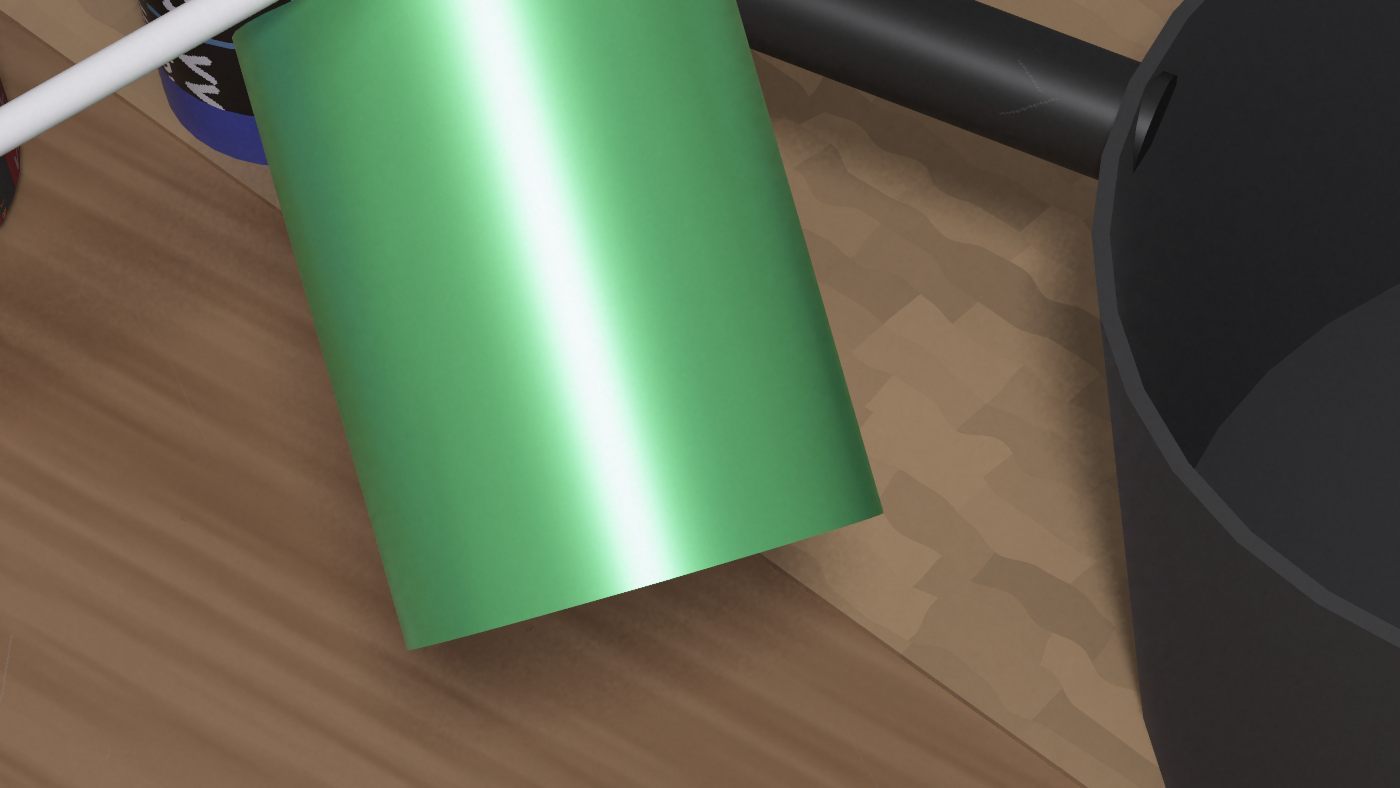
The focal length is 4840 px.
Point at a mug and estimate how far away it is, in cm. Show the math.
Pixel: (554, 294)
Endpoints: (317, 336), (793, 200)
Span in the image = sqrt((793 - 317)**2 + (336 - 200)**2) = 495 px
Real span ~ 7.1 cm
Depth = focal length * real span / span in the image = 4840 * 7.1 / 495 = 69.4 cm
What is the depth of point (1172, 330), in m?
0.874
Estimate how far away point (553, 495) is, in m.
0.667
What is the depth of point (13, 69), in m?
1.017
